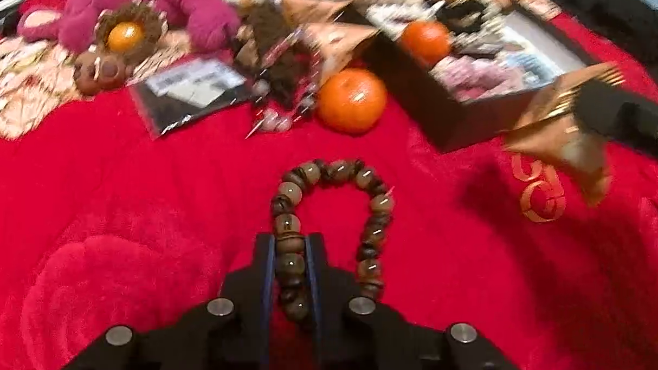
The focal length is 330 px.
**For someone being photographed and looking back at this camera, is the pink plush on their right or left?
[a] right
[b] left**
a

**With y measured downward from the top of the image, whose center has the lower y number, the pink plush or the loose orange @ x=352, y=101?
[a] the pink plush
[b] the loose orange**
a

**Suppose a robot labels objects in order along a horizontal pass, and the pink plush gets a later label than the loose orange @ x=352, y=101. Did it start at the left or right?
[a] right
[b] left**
a

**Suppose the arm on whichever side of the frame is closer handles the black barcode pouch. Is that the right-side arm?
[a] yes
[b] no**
b

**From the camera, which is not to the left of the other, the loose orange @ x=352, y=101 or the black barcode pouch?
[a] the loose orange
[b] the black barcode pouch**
a

